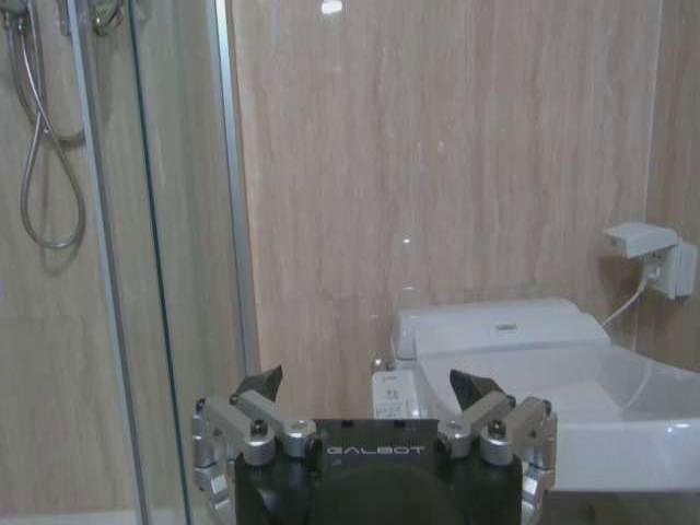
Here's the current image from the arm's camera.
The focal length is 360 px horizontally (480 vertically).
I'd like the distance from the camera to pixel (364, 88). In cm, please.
Approximately 89.1 centimetres.
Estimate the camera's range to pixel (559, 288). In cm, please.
Approximately 96.9 centimetres.
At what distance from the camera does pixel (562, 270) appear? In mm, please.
Approximately 962 millimetres.
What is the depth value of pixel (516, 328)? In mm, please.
Approximately 719 millimetres.
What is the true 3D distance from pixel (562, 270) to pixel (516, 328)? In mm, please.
Approximately 351 millimetres.
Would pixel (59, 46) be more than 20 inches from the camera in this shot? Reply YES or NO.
YES.
